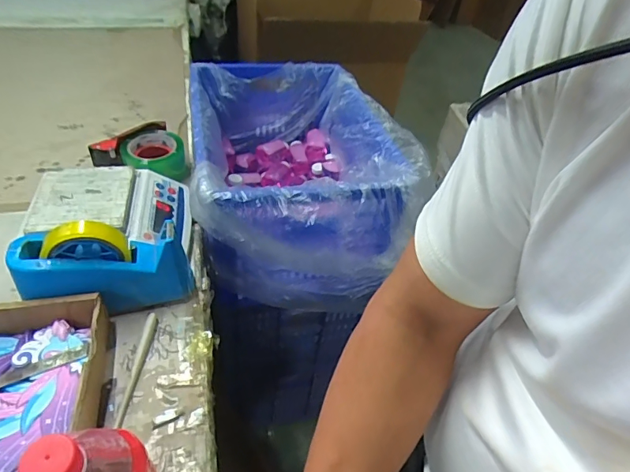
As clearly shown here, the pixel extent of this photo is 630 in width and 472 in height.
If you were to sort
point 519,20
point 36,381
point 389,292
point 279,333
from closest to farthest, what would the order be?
point 519,20 → point 389,292 → point 36,381 → point 279,333

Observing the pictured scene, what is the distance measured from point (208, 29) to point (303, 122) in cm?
122.2

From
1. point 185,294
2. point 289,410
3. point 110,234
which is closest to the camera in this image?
point 110,234

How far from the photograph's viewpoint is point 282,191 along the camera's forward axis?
0.649 m

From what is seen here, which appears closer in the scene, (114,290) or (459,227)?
(459,227)

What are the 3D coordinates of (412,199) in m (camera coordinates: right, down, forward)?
(0.158, -0.059, 0.713)

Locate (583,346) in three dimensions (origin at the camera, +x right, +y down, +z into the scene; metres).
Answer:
(0.122, 0.050, 0.201)

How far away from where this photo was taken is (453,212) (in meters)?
0.264

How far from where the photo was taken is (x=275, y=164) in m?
1.070

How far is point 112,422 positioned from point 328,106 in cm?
79.0

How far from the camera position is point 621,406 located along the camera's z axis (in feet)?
0.619

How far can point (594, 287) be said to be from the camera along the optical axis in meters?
0.197

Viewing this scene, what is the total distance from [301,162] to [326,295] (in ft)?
1.374

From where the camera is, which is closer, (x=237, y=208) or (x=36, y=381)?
(x=36, y=381)

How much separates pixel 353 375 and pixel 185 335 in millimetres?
313

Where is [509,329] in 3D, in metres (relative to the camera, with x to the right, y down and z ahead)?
(0.132, 0.063, 0.299)

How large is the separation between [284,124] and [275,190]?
0.506 meters

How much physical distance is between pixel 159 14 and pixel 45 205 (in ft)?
3.595

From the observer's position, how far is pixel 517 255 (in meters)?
0.250

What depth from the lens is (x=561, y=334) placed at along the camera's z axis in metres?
0.213

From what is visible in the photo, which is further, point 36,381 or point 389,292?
point 36,381

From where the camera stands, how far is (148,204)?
2.205 feet

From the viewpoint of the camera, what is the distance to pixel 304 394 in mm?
1157
